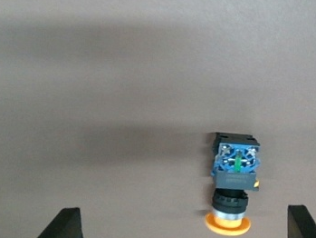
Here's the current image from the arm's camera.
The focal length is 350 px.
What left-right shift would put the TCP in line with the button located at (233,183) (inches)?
1.2 inches to the right.
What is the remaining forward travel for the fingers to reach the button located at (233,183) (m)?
About 0.105 metres.
